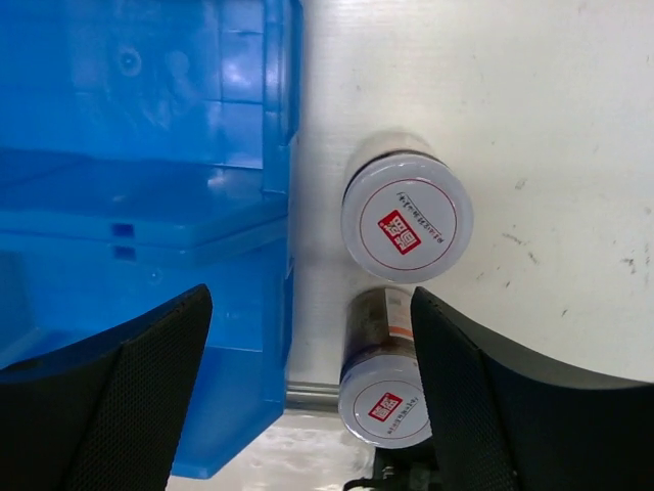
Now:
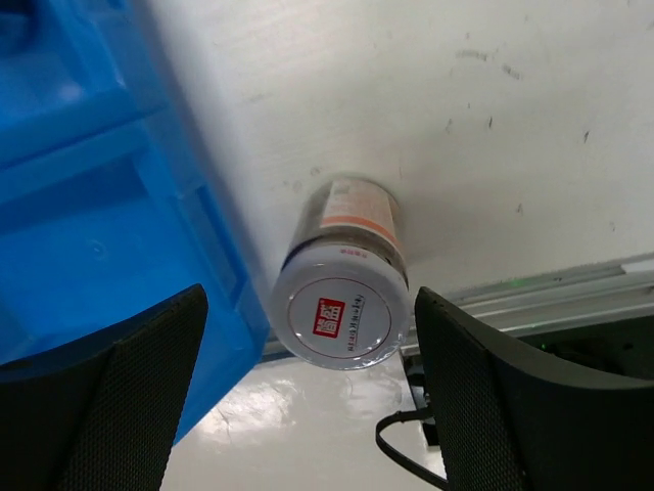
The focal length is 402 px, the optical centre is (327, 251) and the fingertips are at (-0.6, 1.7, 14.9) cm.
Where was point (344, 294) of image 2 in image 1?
[405, 393]
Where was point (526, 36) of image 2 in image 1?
[550, 240]
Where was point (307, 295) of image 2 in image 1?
[377, 388]
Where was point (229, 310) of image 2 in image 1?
[277, 369]
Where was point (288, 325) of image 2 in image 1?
[352, 408]
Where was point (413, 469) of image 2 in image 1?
out of view
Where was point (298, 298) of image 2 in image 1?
[369, 390]
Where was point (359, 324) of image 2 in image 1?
[404, 417]
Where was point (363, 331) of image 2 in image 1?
[405, 422]
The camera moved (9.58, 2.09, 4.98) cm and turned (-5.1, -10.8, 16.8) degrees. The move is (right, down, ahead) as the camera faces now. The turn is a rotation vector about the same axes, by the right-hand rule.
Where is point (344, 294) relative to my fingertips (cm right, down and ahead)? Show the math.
Match in image 1: (405, 393)
Lens distortion: small
Corrected for the turn = (405, 393) rotated by (5.1, 10.8, -16.8) degrees = (519, 321)
Disparity in x = 519 - 344 = 175 px
Pixels from centre = 519 - 327 = 192 px
Depth = (focal length · move right - pixels from centre · move ahead) / disparity = (402 · 9.58 - 192 · 4.98) / 175 = (3851.16 - 956.16) / 175 = 2895 / 175 = 16.5 cm
Right of the camera = (x - centre x) · depth / focal length = (344 - 327) · 16.5 / 402 = 0.7 cm
Down from the camera = (y - centre y) · depth / focal length = (294 - 251) · 16.5 / 402 = 1.8 cm
From the fingertips = (right, down, depth) - fingertips = (0.7, 1.8, 16.5) - (-0.6, 1.7, 14.9) = (1.3, 0.1, 1.6) cm
Between the fingers? maybe
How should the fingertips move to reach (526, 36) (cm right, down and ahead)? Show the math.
Match in image 1: (550, 240)
Lens distortion: small
Corrected for the turn = (550, 240) rotated by (5.1, 10.8, -16.8) degrees = (644, 114)
Disparity in x = 644 - 526 = 118 px
Pixels from centre = 644 - 327 = 317 px
Depth = (focal length · move right - pixels from centre · move ahead) / disparity = (402 · 9.58 - 317 · 4.98) / 118 = (3851.16 - 1578.66) / 118 = 2272.5 / 118 = 19.3 cm
Right of the camera ≈ 9.8 cm
Down from the camera ≈ -10.5 cm
From the fingertips = (right, down, depth) - fingertips = (9.8, -10.5, 19.3) - (-0.6, 1.7, 14.9) = (10.4, -12.2, 4.4) cm
Between the fingers? no
